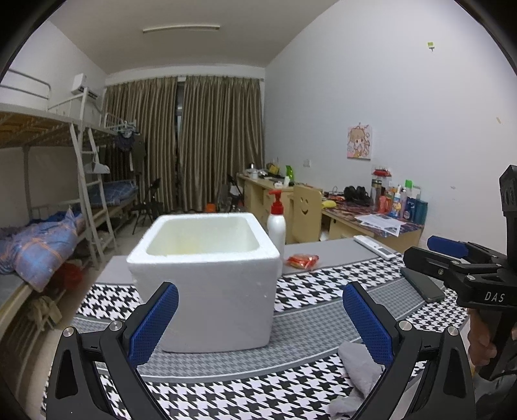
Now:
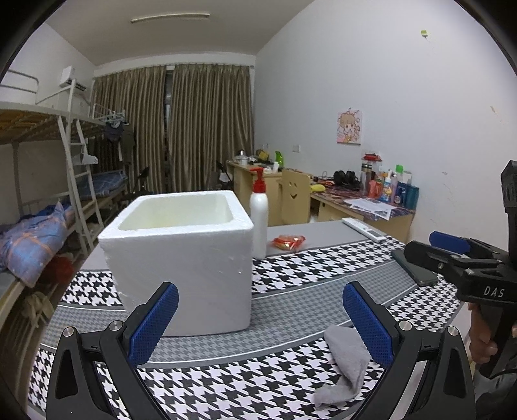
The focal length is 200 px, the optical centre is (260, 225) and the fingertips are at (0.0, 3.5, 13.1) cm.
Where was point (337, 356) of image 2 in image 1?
[350, 370]
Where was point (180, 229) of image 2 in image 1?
[210, 257]
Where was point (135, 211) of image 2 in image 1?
[159, 233]
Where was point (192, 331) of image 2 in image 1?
[213, 348]
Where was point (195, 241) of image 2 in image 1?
[226, 269]
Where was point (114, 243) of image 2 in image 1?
[144, 268]
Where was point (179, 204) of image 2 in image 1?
[202, 227]
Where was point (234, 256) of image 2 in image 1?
[261, 282]
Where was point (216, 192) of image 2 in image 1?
[237, 215]
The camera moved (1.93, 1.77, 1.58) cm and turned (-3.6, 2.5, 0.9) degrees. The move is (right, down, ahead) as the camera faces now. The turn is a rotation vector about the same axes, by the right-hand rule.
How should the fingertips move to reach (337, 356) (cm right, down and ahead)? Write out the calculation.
Same point in image 1: (350, 370)
Lens distortion: too large to triangulate
Estimated depth ≈ 19.5 cm
Right of the camera ≈ 9.5 cm
Down from the camera ≈ 16.4 cm
From the fingertips = (right, down, depth) − fingertips = (9.5, 16.4, 19.5) − (0.0, 3.5, 13.1) = (9.5, 12.9, 6.4) cm
Between the fingers? no
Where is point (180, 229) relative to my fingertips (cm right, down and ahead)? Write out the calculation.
Same point in image 1: (210, 257)
Lens distortion: too large to triangulate
Estimated depth ≈ 18.8 cm
Right of the camera ≈ -8.0 cm
Down from the camera ≈ 0.4 cm
From the fingertips = (right, down, depth) − fingertips = (-8.0, 0.4, 18.8) − (0.0, 3.5, 13.1) = (-8.0, -3.1, 5.7) cm
Between the fingers? no
